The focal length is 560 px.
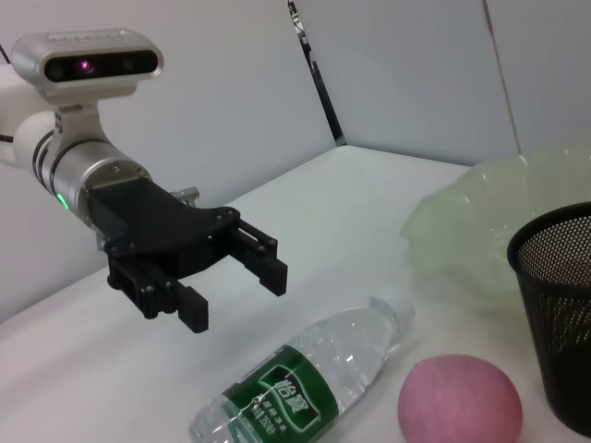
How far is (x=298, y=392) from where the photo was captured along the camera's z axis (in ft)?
1.144

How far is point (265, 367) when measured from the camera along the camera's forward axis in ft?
1.185

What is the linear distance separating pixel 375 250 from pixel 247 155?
396 mm

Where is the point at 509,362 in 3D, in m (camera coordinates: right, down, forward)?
(0.138, 0.093, 0.374)

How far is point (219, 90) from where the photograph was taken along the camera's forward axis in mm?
869

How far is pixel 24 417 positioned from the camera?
541 mm

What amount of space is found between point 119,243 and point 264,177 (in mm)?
610

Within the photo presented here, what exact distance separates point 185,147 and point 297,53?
9.27 inches

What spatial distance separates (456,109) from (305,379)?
0.427m

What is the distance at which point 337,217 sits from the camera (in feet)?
2.288

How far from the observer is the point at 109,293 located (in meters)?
0.742

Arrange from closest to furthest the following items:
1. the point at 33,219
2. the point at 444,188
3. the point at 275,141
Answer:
the point at 444,188
the point at 33,219
the point at 275,141

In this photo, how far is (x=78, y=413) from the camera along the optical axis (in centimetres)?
51.4

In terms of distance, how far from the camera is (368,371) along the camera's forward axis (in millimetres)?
381

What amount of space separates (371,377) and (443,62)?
402mm

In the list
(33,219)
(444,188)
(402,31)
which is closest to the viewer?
(444,188)

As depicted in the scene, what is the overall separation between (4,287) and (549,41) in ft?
2.505

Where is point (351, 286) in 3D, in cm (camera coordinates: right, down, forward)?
(4.8, 6.1, 53.6)

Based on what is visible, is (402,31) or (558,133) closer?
(558,133)

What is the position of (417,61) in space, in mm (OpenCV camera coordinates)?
(140, -195, 680)

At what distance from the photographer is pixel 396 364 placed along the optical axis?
41.3 cm

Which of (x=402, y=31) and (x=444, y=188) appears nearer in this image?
(x=444, y=188)

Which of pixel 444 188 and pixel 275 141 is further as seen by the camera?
pixel 275 141
